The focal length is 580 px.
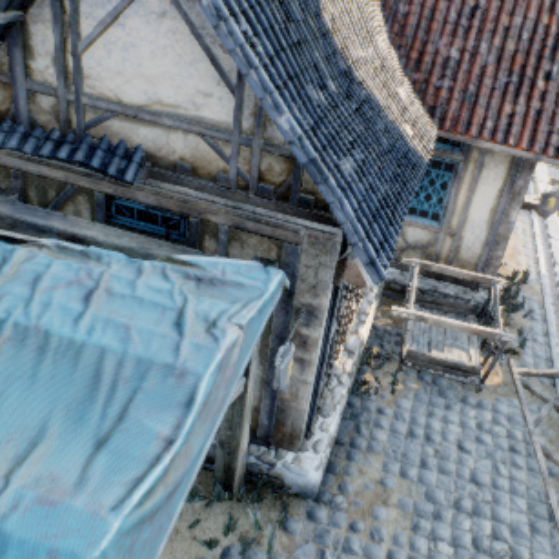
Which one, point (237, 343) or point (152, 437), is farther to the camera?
point (237, 343)

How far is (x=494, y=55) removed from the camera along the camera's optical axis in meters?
9.37

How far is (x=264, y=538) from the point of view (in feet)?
22.0

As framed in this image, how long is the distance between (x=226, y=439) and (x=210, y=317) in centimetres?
229

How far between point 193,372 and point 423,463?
4.68 m

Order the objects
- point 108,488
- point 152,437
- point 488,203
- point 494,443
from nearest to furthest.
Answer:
point 108,488
point 152,437
point 494,443
point 488,203

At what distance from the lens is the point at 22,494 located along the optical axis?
339 centimetres

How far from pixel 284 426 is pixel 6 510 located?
13.4 ft

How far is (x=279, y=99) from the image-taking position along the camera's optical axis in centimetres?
465

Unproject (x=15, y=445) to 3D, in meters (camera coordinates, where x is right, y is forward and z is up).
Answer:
(-1.52, 3.78, -0.98)

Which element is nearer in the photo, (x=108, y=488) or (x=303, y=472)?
(x=108, y=488)

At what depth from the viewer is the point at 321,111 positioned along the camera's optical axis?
543 cm

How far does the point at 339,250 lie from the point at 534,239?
10056mm

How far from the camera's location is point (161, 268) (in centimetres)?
536

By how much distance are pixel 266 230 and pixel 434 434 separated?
4.36 meters

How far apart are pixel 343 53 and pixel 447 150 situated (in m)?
3.71

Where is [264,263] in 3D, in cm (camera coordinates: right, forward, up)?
(-10, 589, 17)

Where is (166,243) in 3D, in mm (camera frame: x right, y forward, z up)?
(-1028, 5824, 352)

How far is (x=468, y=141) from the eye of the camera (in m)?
9.27

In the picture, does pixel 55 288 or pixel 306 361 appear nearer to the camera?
pixel 55 288

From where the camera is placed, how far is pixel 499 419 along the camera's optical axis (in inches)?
337

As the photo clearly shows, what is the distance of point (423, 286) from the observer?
1079 cm

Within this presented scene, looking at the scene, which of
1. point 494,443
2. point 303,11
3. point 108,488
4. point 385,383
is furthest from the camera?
point 385,383
